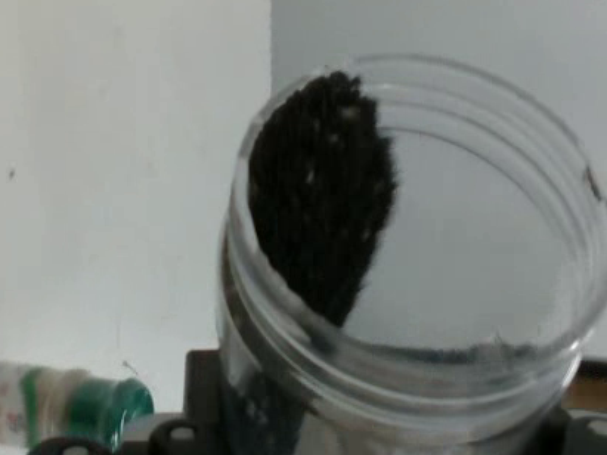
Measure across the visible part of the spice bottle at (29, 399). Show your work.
Real span ≈ 3.5 cm
Edge pixels: (23, 447), (35, 365)
Apparent span = √((35 − 23)² + (447 − 365)²) = 83 px
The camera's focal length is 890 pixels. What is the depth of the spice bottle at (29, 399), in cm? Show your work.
Distance = focal length × real span ÷ apparent span = 890 × 3.5 ÷ 83 = 37.5 cm
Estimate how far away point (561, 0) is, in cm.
86.3
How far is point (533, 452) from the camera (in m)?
0.16
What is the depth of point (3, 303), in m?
0.45
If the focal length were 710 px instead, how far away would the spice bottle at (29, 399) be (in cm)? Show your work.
Distance = focal length × real span ÷ apparent span = 710 × 3.5 ÷ 83 = 29.9 cm
